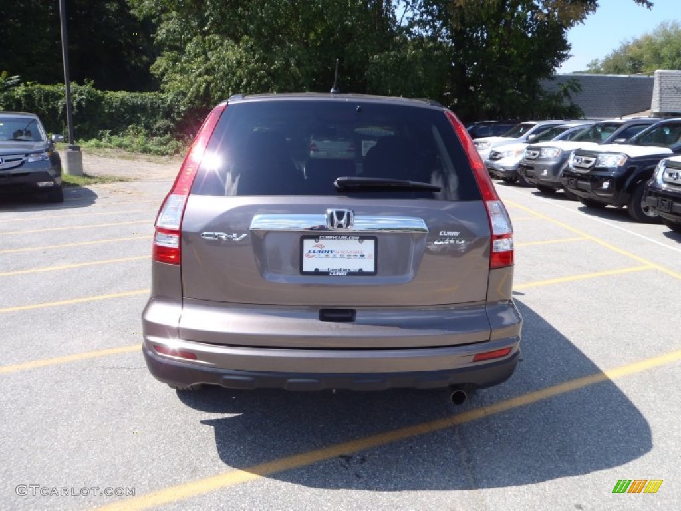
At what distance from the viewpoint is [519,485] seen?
123 inches

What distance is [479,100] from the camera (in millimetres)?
30000

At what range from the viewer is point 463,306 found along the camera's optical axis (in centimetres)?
325

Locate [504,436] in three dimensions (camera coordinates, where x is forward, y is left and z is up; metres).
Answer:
(3.62, -0.91, -1.01)

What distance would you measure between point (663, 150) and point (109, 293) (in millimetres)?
9778

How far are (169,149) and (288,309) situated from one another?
23138mm

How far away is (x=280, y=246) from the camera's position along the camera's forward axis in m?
3.12

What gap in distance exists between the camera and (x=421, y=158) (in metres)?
3.44

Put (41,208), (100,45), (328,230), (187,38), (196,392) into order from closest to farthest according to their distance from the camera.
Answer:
(328,230) → (196,392) → (41,208) → (187,38) → (100,45)

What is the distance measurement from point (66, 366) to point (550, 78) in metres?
30.8

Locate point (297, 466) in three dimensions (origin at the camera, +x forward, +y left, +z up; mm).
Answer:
(3277, 216, -1061)

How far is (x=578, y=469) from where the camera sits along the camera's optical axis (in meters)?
3.29

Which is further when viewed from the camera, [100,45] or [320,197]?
[100,45]

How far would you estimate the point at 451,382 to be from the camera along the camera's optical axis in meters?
3.18

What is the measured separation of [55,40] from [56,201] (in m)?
29.7

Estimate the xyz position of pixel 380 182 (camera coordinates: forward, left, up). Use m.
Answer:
(3.24, -0.20, 0.36)

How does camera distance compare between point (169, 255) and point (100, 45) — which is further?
point (100, 45)

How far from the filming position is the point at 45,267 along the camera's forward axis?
7301 mm

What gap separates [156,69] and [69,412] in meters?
28.6

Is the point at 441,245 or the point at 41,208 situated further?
the point at 41,208

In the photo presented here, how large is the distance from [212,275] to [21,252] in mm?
5981

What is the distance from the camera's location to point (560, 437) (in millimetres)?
3607

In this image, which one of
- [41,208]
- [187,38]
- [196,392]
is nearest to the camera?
[196,392]
